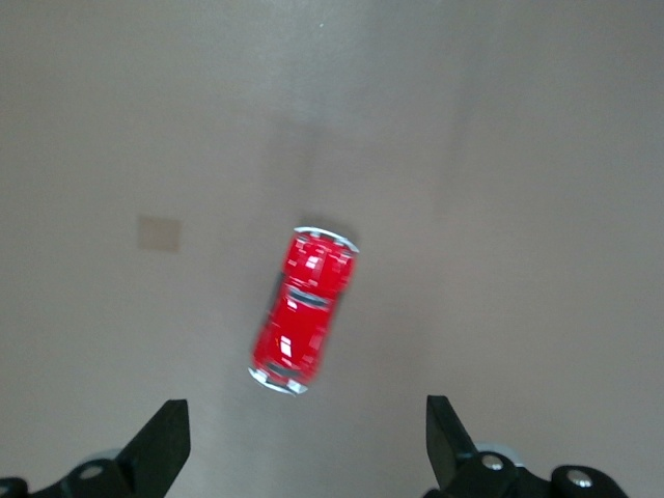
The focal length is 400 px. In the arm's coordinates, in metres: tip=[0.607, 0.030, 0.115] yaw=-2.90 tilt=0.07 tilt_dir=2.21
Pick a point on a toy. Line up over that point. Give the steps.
Toy: pixel (303, 312)
Going straight down, the gripper lands at: (315, 326)
Gap right in the image: about -0.008 m
Gap up in the image: about 0.010 m
Image right, in the arm's axes = (cos(yaw), sin(yaw)) = (cos(-2.90), sin(-2.90)) = (-0.971, -0.239)
Image up, in the arm's axes = (-sin(yaw), cos(yaw)) = (0.239, -0.971)
Move = gap right * image right + gap up * image up = -0.008 * (-0.971, -0.239) + 0.010 * (0.239, -0.971) = (0.010, -0.008) m
New position = tip + move = (0.607, 0.030) + (0.010, -0.008) = (0.617, 0.022) m
Distance to move = sqrt(0.010^2 + (-0.008)^2) = 0.013 m
Lined up already (within 0.02 m)? 0.013 < 0.02, so yes
